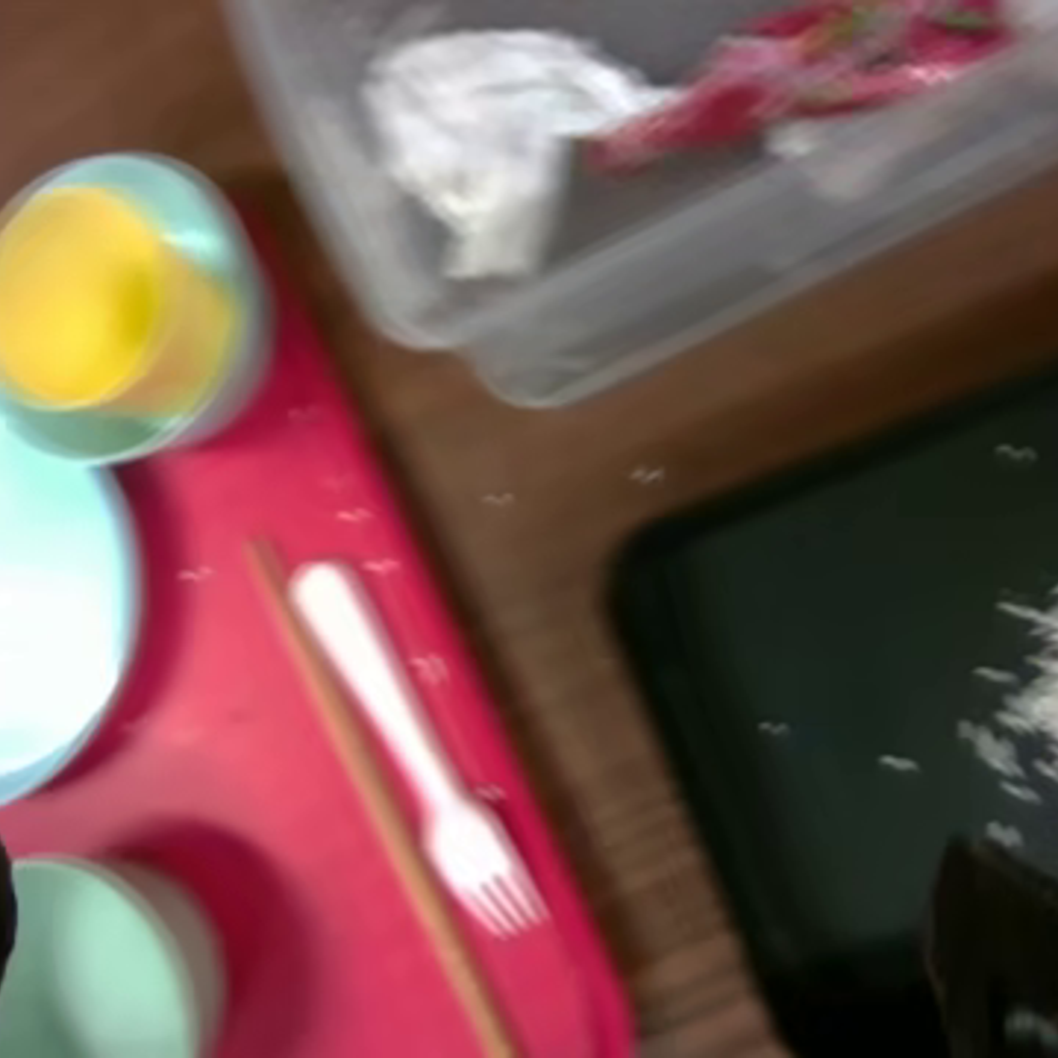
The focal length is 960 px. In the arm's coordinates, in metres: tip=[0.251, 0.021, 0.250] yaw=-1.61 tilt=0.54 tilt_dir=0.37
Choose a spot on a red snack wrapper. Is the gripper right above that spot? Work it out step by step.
Red snack wrapper: at (839, 57)
Going straight down, the gripper lands at: (638, 668)
Offset right in the picture ≈ 0.069 m
Offset up in the picture ≈ 0.202 m
Picture right, in the arm's axes = (cos(yaw), sin(yaw)) = (cos(-1.61), sin(-1.61)) = (-0.039, -0.999)
Picture up, in the arm's axes = (-sin(yaw), cos(yaw)) = (0.999, -0.039)
Move = offset right × picture right + offset up × picture up = 0.069 × (-0.039, -0.999) + 0.202 × (0.999, -0.039) = (0.199, -0.077) m
Goal = tip + move = (0.251, 0.021) + (0.199, -0.077) = (0.450, -0.056) m
Distance to move = √(0.199² + (-0.077)²) = 0.213 m
Lined up (within 0.02 m)? 0.213 ≥ 0.02, so no
